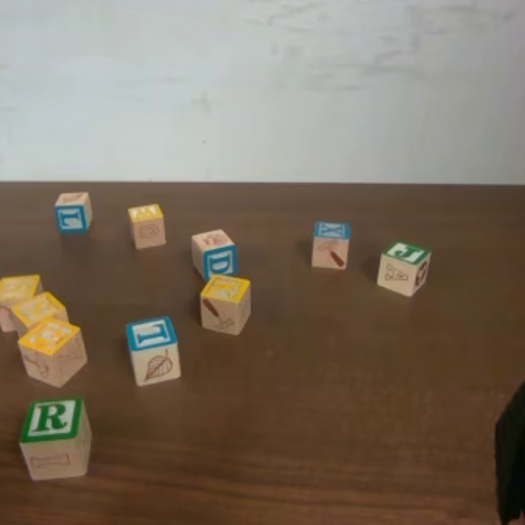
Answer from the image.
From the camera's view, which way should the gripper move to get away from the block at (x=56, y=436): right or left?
right
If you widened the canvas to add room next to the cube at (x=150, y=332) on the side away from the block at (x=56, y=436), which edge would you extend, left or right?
right
